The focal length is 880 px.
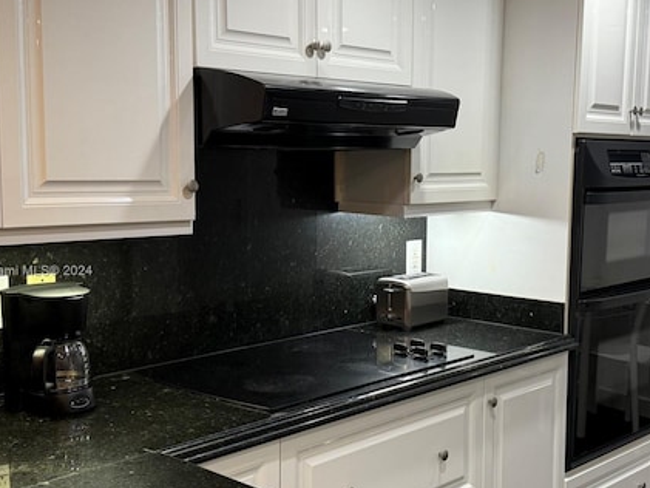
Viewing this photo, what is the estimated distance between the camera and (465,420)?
2609mm

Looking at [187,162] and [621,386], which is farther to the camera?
[621,386]

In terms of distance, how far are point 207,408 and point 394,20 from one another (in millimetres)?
1305

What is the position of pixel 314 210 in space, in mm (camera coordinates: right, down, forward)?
(-35, -111, 2974)

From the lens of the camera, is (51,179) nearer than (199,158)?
Yes

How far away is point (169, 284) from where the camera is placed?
260 cm

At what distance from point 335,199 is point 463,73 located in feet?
1.99

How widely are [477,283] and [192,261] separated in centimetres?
115

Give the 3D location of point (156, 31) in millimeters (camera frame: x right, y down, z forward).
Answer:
(-396, -502, 2139)

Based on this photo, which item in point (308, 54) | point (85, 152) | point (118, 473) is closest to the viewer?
point (118, 473)

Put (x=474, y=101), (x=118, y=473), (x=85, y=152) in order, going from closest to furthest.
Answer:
(x=118, y=473) < (x=85, y=152) < (x=474, y=101)

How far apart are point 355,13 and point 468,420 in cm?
125

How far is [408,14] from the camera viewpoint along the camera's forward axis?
2.74 metres

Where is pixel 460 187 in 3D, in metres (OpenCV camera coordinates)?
(0.46, -0.19, 2.99)

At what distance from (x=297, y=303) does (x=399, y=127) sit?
0.76m

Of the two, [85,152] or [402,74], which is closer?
[85,152]

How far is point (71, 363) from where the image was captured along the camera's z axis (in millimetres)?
2093

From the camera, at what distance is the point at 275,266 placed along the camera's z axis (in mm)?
2882

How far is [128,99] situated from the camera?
2093mm

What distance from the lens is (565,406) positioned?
3014 millimetres

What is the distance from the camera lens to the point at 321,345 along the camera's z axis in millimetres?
2859

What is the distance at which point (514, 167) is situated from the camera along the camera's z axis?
10.2 ft

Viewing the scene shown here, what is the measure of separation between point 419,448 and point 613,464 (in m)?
1.18
